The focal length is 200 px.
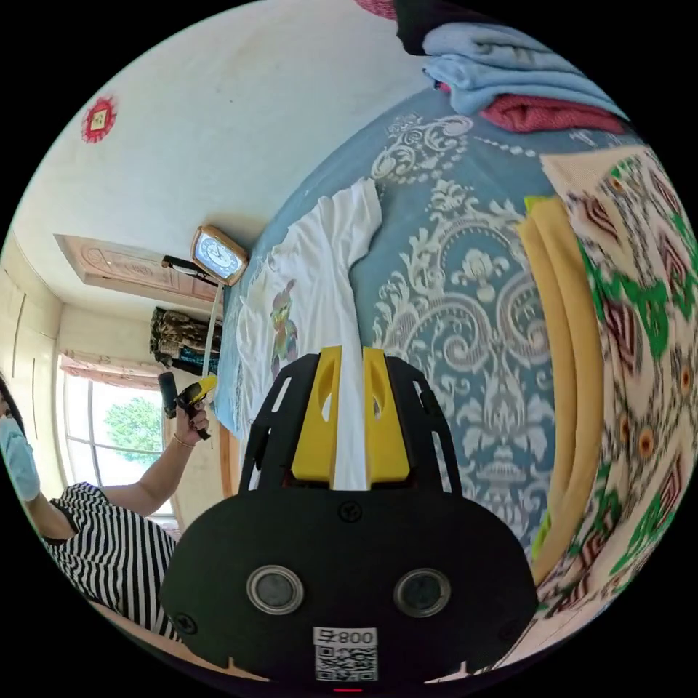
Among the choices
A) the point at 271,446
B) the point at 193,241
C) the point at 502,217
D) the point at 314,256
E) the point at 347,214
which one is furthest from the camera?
the point at 193,241

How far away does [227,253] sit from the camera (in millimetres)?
901

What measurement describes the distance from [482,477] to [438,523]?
158 millimetres

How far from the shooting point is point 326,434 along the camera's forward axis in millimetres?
72

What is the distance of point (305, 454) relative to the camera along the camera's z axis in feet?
0.212

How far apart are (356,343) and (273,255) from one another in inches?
20.22

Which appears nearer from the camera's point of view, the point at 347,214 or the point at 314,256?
the point at 347,214

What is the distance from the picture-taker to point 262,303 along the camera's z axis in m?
0.621

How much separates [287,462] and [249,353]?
67.4 centimetres

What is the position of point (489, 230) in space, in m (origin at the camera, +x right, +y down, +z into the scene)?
(0.149, -0.136, 0.166)

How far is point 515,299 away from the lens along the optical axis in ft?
0.486

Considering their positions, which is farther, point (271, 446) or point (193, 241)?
point (193, 241)

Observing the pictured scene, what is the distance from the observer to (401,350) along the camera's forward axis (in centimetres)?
23.7

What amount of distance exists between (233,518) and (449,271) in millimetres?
255

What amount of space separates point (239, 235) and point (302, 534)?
1235mm

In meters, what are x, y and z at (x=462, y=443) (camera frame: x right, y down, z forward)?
(0.106, 0.082, 0.168)

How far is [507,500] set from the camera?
12.3 cm

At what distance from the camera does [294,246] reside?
0.501 meters

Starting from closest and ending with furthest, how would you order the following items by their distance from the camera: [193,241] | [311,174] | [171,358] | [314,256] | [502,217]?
[502,217], [314,256], [311,174], [193,241], [171,358]

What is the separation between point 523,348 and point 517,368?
18 millimetres

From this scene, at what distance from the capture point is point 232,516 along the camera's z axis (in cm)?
4.0

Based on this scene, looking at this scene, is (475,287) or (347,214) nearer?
(475,287)

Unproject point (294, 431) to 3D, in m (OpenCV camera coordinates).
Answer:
(-0.021, 0.027, 0.071)
